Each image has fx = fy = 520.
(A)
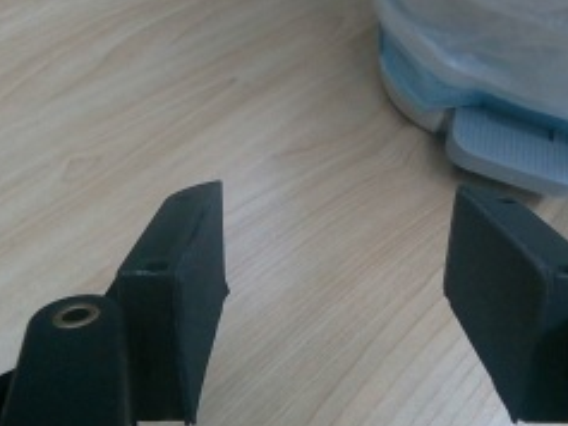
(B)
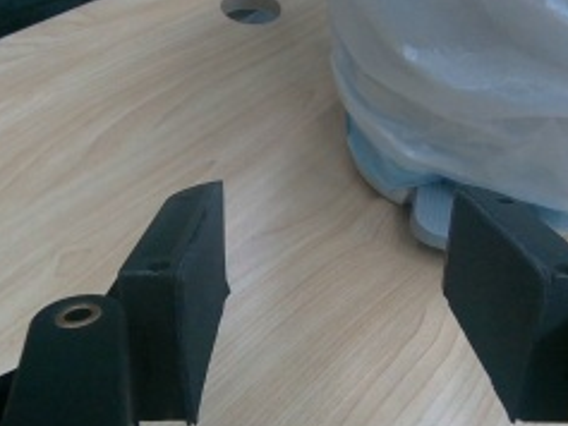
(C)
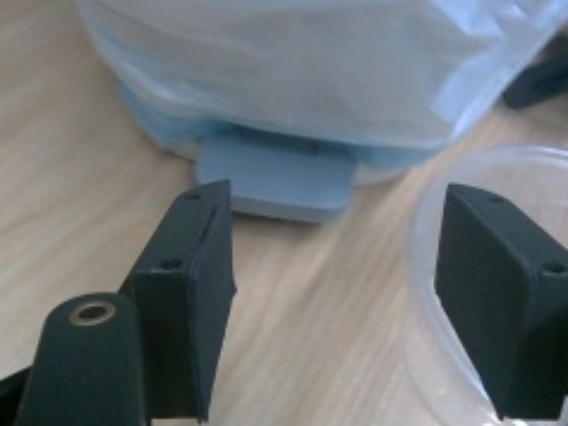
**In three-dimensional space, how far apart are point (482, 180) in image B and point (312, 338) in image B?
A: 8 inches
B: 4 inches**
B

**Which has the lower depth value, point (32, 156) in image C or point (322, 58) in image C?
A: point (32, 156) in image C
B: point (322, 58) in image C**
B

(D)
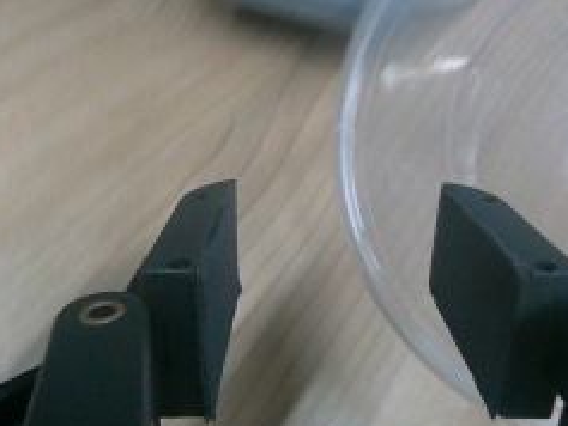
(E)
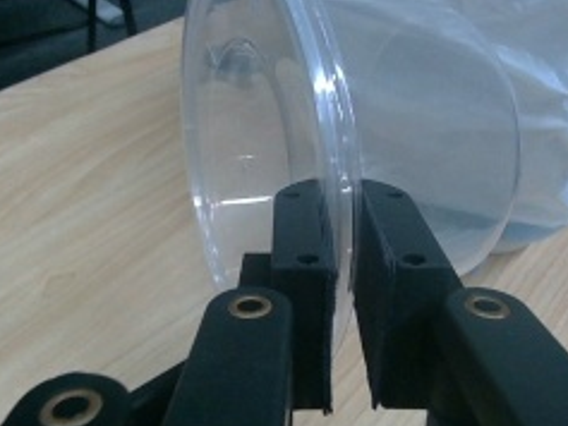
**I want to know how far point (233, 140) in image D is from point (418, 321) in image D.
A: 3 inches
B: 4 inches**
A

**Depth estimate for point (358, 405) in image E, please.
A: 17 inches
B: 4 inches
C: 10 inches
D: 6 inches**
C

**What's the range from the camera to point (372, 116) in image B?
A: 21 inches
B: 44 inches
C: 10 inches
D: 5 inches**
C

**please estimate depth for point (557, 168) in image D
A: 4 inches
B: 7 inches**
B

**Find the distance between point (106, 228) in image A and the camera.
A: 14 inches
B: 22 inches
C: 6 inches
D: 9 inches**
D

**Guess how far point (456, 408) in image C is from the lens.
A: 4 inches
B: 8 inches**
B

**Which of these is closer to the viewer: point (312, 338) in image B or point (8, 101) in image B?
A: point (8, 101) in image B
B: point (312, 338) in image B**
B

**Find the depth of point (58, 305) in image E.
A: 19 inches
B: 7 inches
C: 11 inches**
C

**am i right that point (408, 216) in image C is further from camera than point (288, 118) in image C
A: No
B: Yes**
B

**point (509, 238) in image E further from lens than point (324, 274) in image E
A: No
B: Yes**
B

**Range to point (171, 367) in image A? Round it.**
3 inches

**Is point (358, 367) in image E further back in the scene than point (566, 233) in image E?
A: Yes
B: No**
B

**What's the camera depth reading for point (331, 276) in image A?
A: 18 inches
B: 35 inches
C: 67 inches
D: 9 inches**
D

